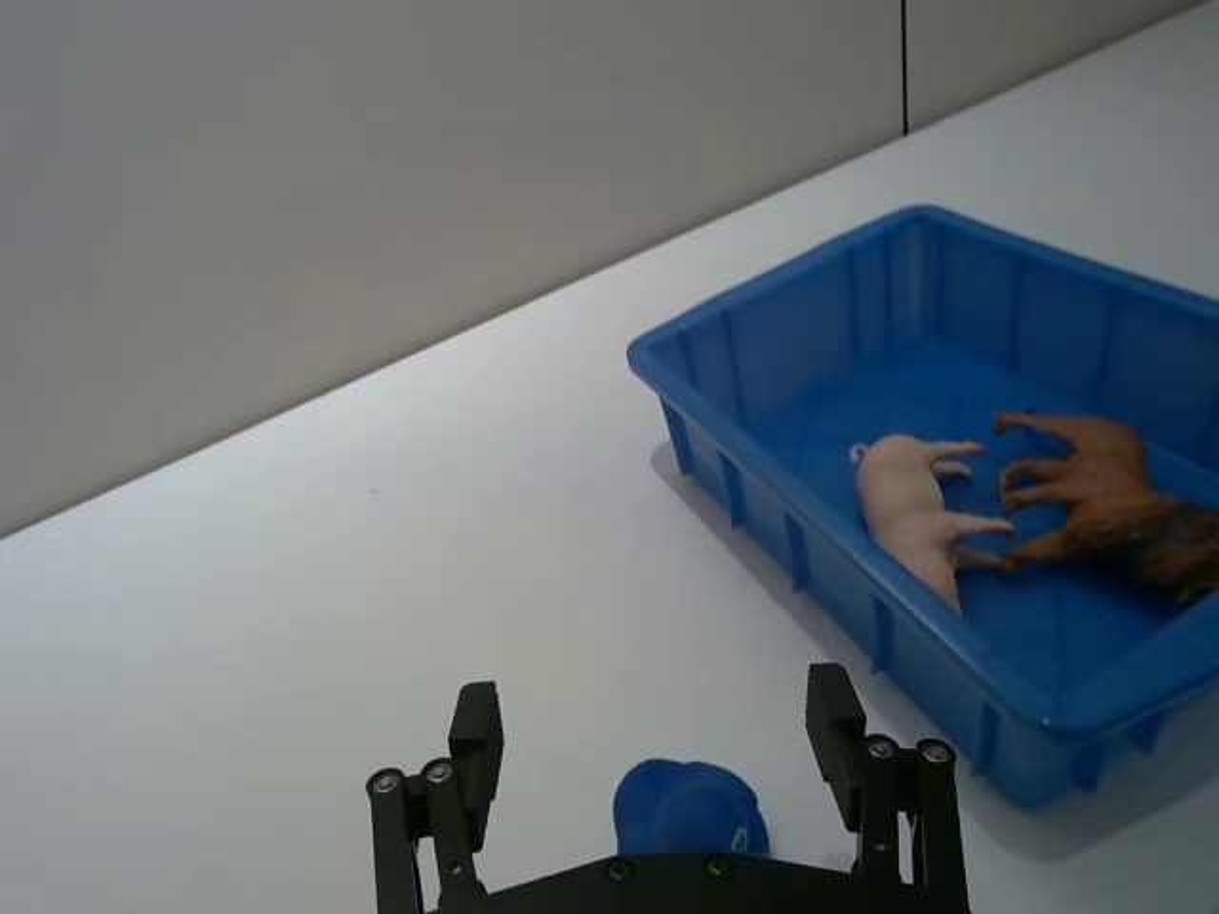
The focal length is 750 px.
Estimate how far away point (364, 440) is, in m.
0.48
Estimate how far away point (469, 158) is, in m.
0.51
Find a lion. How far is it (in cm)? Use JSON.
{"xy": [1105, 524], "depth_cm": 25.4}
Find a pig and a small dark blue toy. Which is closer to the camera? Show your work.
Pig: pixel (913, 524), depth ≈ 27.8 cm
Small dark blue toy: pixel (690, 810), depth ≈ 21.2 cm
Depths: 21.2 < 27.8
Answer: small dark blue toy
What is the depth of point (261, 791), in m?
0.30
